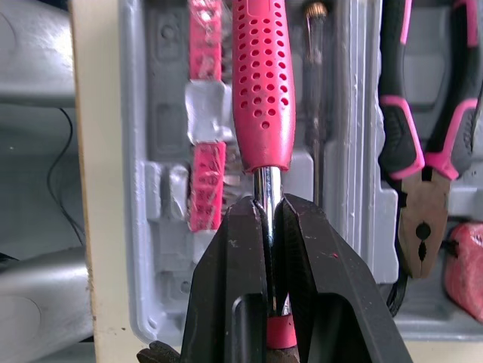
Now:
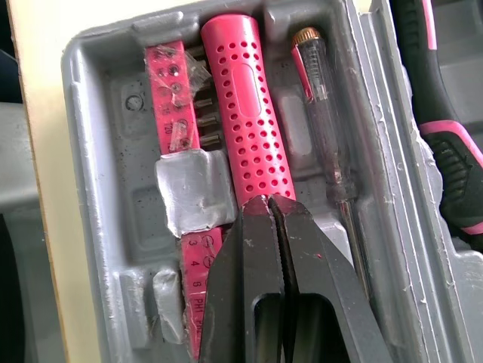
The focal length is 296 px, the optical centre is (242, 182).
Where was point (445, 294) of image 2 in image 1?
[367, 212]
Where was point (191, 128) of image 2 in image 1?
[216, 63]
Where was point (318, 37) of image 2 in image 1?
[325, 12]
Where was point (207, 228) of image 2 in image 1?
[216, 141]
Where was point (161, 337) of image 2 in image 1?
[167, 215]
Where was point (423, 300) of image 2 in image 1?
[352, 214]
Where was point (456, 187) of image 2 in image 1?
[392, 144]
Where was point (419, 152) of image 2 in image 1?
[375, 115]
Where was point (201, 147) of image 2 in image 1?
[221, 79]
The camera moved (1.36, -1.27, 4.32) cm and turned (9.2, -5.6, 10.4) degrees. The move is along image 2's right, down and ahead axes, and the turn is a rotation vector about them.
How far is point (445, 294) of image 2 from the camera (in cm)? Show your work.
Match in image 1: (367, 212)
Lens distortion: small
Without the rotation = (367, 212) rotated by (-9.2, 5.6, -10.4) degrees = (414, 236)
Shift in y = 236 - 294 = -58 px
Pixels from centre = 236 - 182 = 54 px
Depth = (focal length * move down - pixels from centre * move ahead) / shift = (296 * (-1.27) - 54 * 4.32) / (-58) = (-375.92 - 233.28) / (-58) = -609.2 / (-58) = 10.5 cm
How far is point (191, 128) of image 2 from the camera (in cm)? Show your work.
Match in image 1: (216, 63)
Lens distortion: small
Without the rotation = (216, 63) rotated by (-9.2, 5.6, -10.4) degrees = (230, 119)
Shift in x = 230 - 191 = 39 px
Pixels from centre = 230 - 242 = -12 px
Depth = (focal length * move right - pixels from centre * move ahead) / shift = (296 * 1.36 - (-12) * 4.32) / 39 = (402.56 - (-51.84)) / 39 = 454.4 / 39 = 11.7 cm
